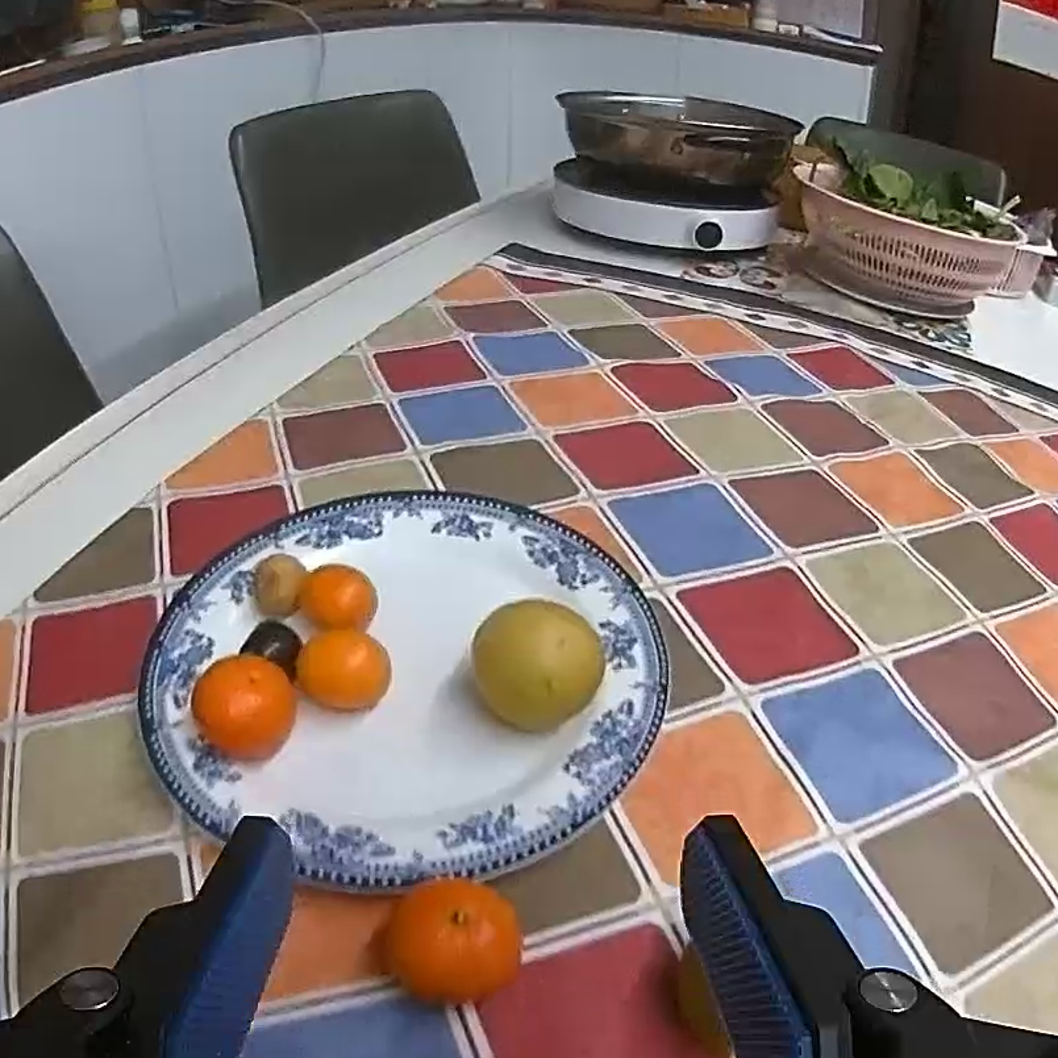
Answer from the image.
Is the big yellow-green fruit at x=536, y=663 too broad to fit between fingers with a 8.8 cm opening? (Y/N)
N
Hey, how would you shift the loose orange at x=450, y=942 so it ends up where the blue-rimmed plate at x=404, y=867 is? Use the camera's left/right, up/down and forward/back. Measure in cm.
Left: 1.7 cm, up: 1.1 cm, forward: 3.8 cm
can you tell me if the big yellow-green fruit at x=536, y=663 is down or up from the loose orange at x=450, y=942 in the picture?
Up
